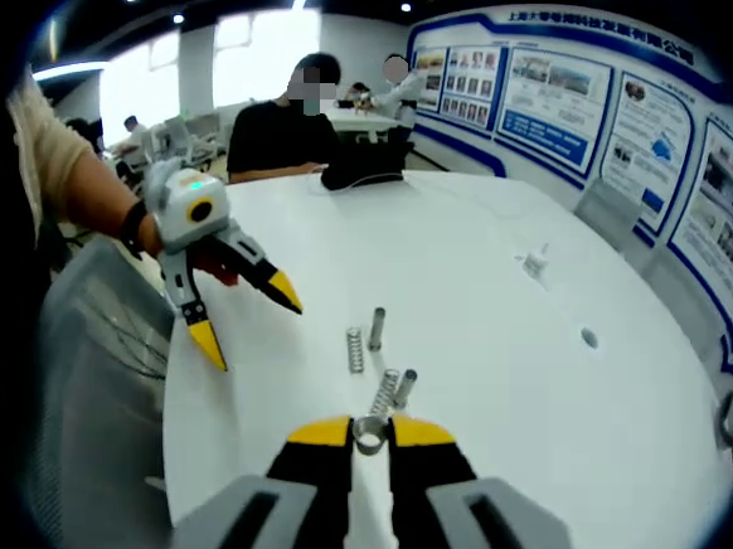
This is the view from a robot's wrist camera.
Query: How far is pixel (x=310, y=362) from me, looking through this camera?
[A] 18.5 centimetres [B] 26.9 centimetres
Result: B
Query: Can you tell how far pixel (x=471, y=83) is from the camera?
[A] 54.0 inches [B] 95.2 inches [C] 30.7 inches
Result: B
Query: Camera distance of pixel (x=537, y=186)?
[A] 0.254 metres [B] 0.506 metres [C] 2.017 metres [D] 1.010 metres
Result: C
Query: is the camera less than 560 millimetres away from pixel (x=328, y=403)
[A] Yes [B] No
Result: A
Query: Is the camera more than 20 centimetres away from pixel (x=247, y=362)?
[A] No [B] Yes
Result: B
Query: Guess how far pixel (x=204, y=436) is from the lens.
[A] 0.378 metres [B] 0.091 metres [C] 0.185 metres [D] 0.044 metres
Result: C
